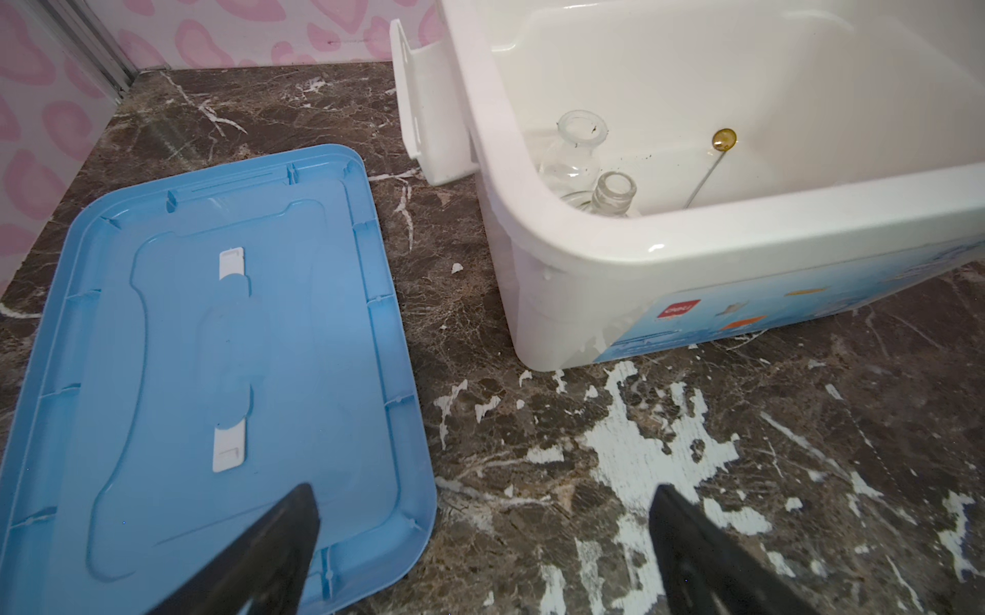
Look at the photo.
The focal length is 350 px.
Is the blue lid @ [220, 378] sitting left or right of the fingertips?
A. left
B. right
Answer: A
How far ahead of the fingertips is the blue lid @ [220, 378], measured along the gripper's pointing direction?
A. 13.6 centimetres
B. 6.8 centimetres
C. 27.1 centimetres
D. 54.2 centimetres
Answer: A
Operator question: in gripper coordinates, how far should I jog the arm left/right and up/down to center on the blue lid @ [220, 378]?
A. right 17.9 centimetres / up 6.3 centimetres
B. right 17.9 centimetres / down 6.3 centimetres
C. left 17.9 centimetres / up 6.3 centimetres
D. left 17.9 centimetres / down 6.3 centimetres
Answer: D
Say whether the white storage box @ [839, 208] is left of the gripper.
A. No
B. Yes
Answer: A
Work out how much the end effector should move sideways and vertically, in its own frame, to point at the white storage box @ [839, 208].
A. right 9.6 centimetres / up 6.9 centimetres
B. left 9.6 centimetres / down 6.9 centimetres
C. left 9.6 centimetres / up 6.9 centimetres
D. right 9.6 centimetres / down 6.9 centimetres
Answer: A
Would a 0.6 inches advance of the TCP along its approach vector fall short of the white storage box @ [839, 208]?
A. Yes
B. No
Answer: A
